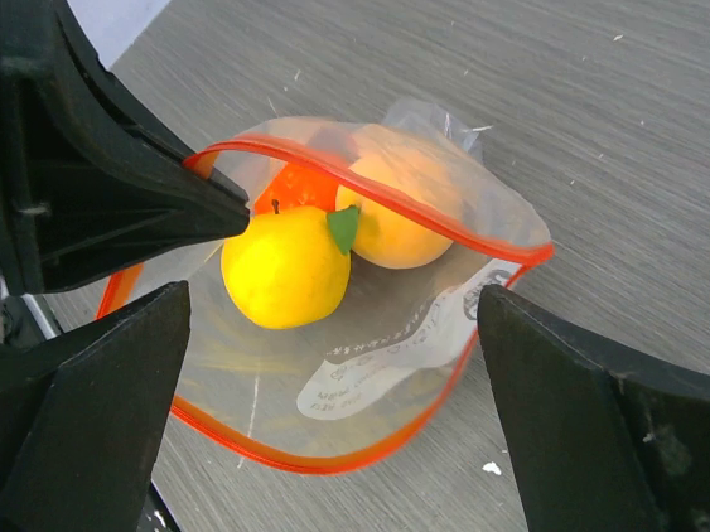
### Is the yellow round fruit at column 285, row 270 left or right of the gripper, and by how much, in cm? Roughly is fine.
Left: 3 centimeters.

### Tell me how far the end effector's fingertips are from the bag at column 293, row 415. (Unit: cm) Roughly is fine.
24 centimeters.

### Give the along-axis distance from the fingertip plane to the yellow round fruit at column 285, row 270. (Unit: cm) Roughly is fine.
8 centimeters.

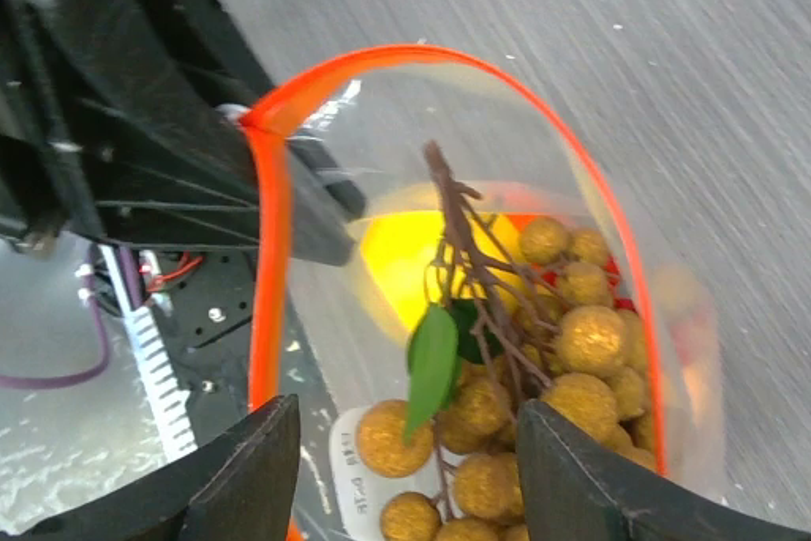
### Tell me how far the end effector's fingertips are from the green leaf at column 432, row 358. (Unit: cm) Roughly is fine.
5 centimeters.

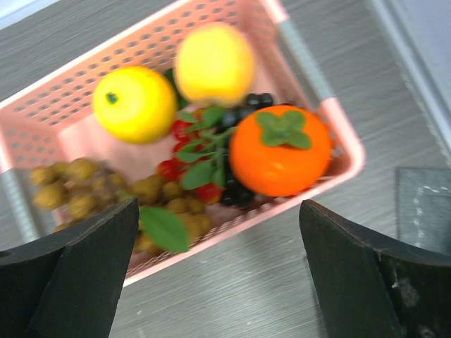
### Tell me how far the end effector's fingertips are from the yellow round fruit at column 135, row 98. (Unit: cm) Roughly is fine.
16 centimeters.

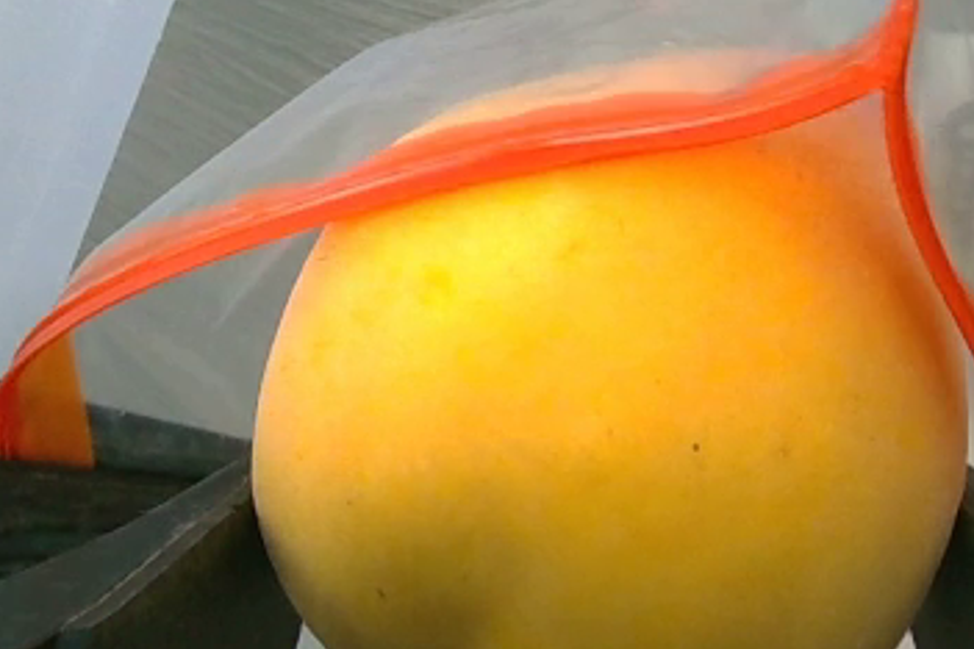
### Tell me how far the end effector's fingertips are from the yellow fruit at column 614, row 431. (Unit: cm) Roughly is fine.
5 centimeters.

